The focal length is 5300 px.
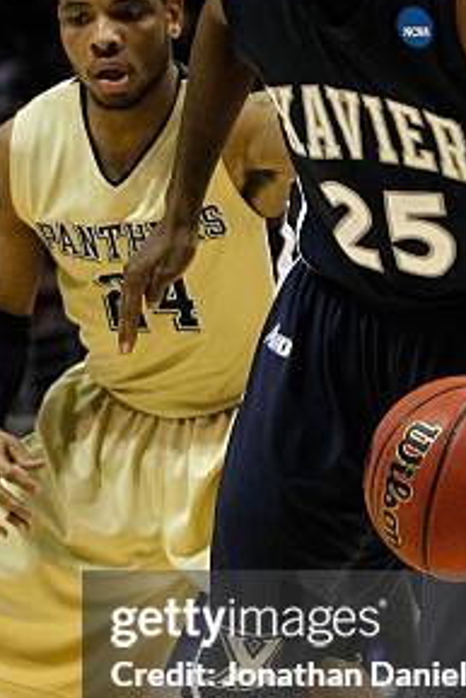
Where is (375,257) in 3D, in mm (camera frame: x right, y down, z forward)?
(194, -125, 7230)

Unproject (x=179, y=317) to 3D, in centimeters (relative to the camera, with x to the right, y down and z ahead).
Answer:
(-9, -5, 873)

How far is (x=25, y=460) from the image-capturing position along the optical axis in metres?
8.12

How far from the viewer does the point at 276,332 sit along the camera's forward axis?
7.64m

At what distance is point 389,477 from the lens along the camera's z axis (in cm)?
656

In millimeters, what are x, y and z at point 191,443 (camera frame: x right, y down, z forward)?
(-69, 157, 8866)

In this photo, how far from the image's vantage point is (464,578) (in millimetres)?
6613

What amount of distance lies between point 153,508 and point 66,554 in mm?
160

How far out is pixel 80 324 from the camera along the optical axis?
892 centimetres

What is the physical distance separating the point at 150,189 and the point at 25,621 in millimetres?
761

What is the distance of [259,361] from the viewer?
7.68 m

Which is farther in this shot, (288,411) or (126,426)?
(126,426)

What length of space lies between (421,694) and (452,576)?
2.00ft

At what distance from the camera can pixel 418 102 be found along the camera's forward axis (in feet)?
23.0

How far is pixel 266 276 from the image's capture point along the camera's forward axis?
29.0ft

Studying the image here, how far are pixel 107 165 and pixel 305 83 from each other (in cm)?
157

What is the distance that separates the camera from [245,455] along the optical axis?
24.7 feet

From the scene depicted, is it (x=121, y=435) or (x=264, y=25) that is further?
(x=121, y=435)

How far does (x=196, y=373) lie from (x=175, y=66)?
517mm

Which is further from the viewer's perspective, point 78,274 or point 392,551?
point 78,274

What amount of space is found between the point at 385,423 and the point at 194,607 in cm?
173
